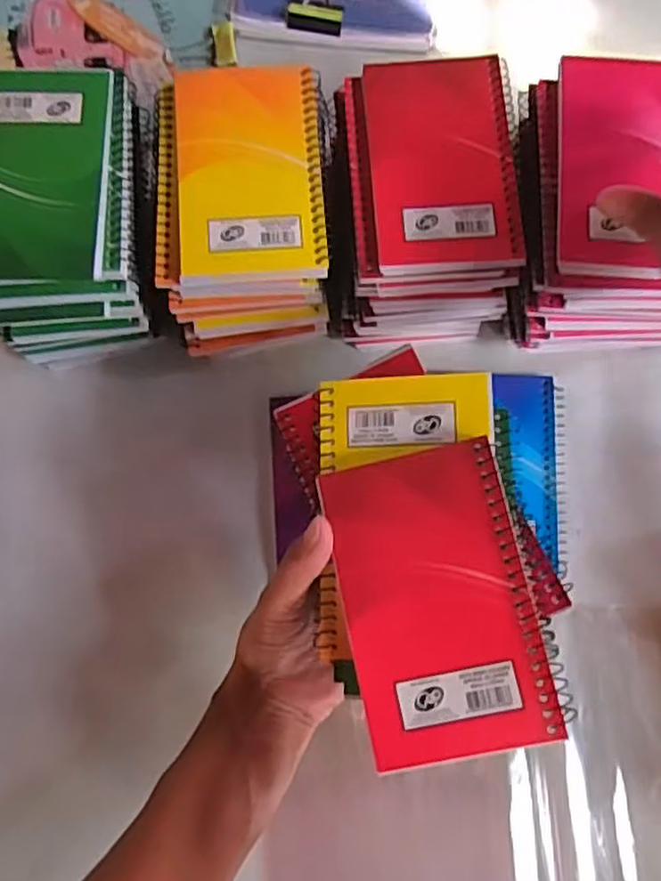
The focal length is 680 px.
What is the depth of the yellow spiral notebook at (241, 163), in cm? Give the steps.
Edges: (249, 67), (249, 282)
Actual size ≈ 12.4 cm
Size in pixels = 282 - 67 = 215 px
Distance from the camera = focal length * actual size / size in pixels = 680 * 12.4 / 215 = 39.2 cm
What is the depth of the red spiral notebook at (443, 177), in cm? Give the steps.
Edges: (432, 59), (453, 270)
Actual size ≈ 12.1 cm
Size in pixels = sqrt((453 - 432)^2 + (270 - 59)^2) = 212 px
Distance from the camera = focal length * actual size / size in pixels = 680 * 12.1 / 212 = 38.8 cm
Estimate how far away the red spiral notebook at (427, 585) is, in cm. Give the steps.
Edges: (400, 456), (474, 756)
Actual size ≈ 13.4 cm
Size in pixels = sqrt((474 - 400)^2 + (756 - 456)^2) = 309 px
Distance from the camera = focal length * actual size / size in pixels = 680 * 13.4 / 309 = 29.5 cm
